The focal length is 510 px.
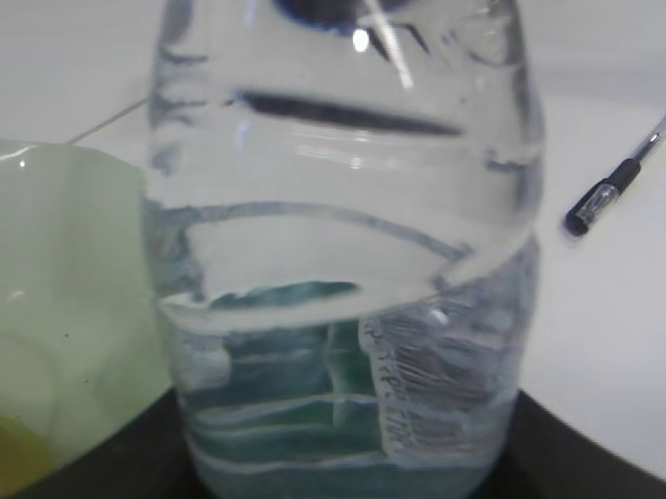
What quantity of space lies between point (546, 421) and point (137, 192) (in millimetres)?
169

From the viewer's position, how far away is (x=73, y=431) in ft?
0.576

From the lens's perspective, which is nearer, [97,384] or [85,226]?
[97,384]

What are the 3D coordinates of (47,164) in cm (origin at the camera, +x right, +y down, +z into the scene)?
(-12.2, -2.9, 21.9)

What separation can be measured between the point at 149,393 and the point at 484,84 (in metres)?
0.302

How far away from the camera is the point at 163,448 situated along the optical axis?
7.2 centimetres

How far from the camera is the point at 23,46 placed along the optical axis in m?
0.473

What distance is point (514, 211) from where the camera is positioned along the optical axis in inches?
10.49

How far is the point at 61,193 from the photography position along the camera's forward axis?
21.7 centimetres

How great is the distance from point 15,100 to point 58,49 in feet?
0.326

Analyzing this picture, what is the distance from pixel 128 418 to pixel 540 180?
0.230 m

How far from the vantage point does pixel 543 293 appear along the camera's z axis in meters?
0.217

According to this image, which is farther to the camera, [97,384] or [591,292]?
[591,292]

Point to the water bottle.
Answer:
(343, 261)

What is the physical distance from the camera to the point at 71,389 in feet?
0.619

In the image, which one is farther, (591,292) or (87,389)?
(591,292)

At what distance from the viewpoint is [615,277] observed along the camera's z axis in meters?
0.222

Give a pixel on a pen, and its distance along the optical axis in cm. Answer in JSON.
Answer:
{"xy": [614, 187], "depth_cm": 25.8}

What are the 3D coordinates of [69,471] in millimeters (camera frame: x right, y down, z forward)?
(-34, 31, 66)
